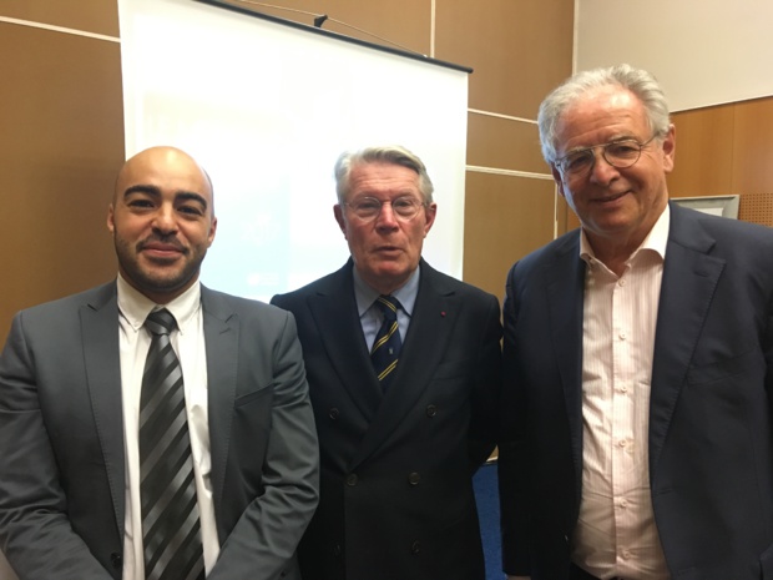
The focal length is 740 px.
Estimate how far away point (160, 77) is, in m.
1.610
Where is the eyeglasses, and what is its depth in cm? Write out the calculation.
Position in the image: (609, 154)
Opposite edges: (556, 167), (655, 136)
Size in the image = √((655 - 556)² + (167 - 136)²) = 104 px
Real size ≈ 15.0 cm
Depth = focal length × real size / size in the image = 740 × 15.0 / 104 = 106.7 cm
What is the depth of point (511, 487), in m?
1.271
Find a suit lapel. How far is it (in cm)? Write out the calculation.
Position in the image: (680, 318)
Opposite edges: (652, 475), (697, 216)
Size in the image = √((697 - 652)² + (475 - 216)²) = 263 px
Real size ≈ 37.1 cm
Depth = focal length × real size / size in the image = 740 × 37.1 / 263 = 104.4 cm
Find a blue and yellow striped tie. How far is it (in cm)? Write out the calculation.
Position in the image: (387, 341)
Opposite edges: (383, 388), (389, 296)
Size in the image = √((389 - 383)² + (388 - 296)²) = 92 px
Real size ≈ 15.9 cm
Depth = focal length × real size / size in the image = 740 × 15.9 / 92 = 127.9 cm
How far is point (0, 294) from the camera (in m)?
1.698
